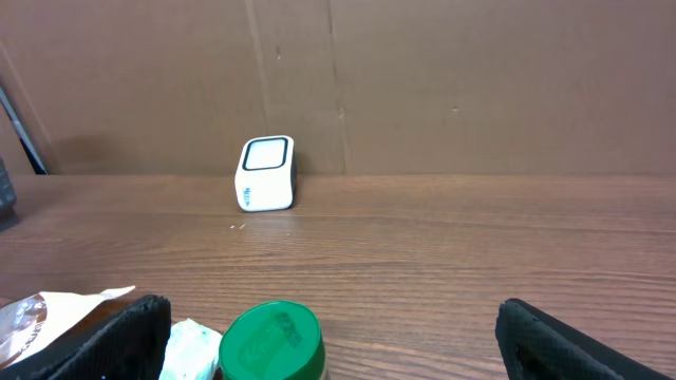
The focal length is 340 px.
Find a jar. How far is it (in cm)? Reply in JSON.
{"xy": [270, 349], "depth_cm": 21.1}
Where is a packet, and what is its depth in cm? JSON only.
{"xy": [36, 318], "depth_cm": 32.1}
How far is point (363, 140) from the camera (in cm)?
62.2
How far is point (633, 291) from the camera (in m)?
0.32
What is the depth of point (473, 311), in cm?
32.4
